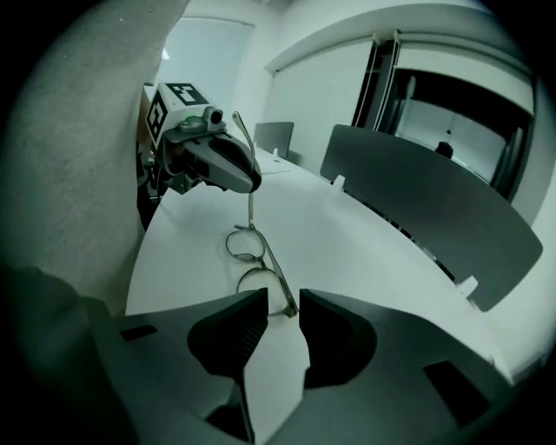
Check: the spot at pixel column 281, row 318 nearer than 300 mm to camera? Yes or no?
Yes
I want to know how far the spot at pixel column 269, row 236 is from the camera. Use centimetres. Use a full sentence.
The spot at pixel column 269, row 236 sits 21.9 cm from the camera.
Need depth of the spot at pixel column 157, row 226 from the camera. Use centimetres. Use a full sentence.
The camera is separated from the spot at pixel column 157, row 226 by 18.0 cm.
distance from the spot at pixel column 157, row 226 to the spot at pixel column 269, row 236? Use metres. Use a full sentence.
The spot at pixel column 269, row 236 lies at a distance from the spot at pixel column 157, row 226 of about 0.201 m.
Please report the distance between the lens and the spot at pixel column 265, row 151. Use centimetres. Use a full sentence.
The camera is separated from the spot at pixel column 265, row 151 by 109.8 cm.
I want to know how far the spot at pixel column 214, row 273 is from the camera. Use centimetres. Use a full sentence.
In this image, the depth of the spot at pixel column 214, row 273 is roughly 14.5 cm.
